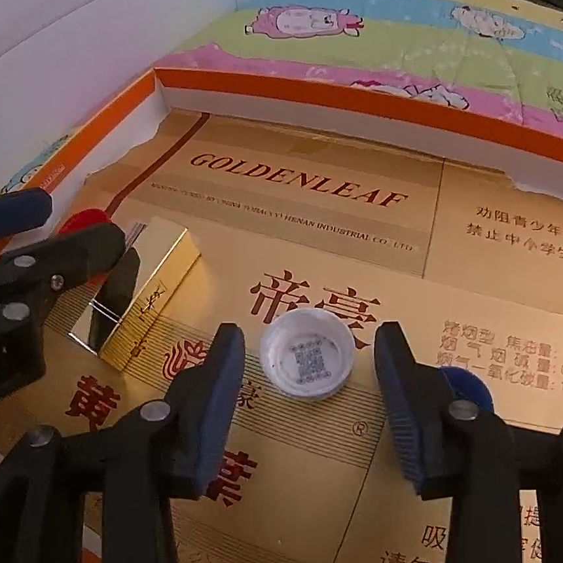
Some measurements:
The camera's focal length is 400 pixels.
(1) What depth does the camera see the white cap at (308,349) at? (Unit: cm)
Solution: In this image, the depth of the white cap at (308,349) is roughly 13.0 centimetres.
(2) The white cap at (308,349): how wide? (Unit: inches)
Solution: The width across the white cap at (308,349) works out to 1.2 inches.
